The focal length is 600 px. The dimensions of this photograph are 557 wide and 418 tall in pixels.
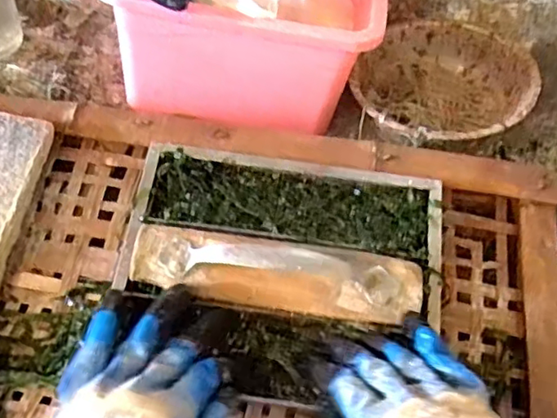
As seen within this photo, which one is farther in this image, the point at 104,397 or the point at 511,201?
the point at 511,201

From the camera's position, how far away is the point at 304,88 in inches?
23.67

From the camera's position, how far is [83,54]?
27.80 inches

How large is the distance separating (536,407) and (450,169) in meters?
0.205

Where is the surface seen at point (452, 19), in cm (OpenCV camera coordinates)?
(21.1, -23.0, 73.2)

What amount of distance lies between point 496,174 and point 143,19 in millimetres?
343

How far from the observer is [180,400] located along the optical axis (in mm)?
367

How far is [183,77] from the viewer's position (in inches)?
23.55

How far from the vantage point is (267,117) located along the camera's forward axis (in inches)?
24.99

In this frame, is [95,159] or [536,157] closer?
[95,159]

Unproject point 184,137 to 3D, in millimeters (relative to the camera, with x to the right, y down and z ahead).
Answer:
(-84, -64, 535)

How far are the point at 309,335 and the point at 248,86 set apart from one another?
277mm

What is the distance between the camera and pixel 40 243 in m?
0.492

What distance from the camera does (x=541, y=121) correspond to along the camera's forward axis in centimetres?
83.4

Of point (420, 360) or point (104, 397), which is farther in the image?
point (420, 360)

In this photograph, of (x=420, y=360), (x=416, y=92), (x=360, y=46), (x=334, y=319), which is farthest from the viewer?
(x=416, y=92)

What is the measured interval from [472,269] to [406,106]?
0.239 m

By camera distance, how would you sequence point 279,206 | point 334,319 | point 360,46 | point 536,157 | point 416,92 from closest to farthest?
1. point 334,319
2. point 279,206
3. point 360,46
4. point 416,92
5. point 536,157

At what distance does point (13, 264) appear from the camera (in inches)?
18.78

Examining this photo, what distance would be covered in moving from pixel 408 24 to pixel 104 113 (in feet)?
1.297

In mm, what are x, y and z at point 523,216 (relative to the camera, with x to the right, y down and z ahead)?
(210, 7, 520)

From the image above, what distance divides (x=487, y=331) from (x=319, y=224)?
0.158 m

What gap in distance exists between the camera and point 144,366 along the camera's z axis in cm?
38.9
